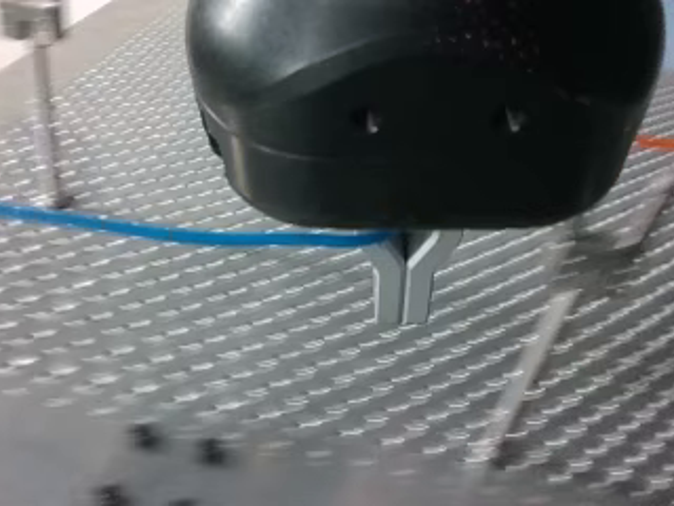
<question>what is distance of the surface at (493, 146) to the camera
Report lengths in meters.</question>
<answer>0.084 m</answer>
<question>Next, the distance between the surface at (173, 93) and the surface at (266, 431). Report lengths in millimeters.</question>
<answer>363 mm</answer>
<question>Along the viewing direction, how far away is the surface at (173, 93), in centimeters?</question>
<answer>56.1 cm</answer>
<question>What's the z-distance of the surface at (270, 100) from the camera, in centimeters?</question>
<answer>8.0 cm</answer>
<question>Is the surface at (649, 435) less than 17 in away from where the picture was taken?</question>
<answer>yes</answer>
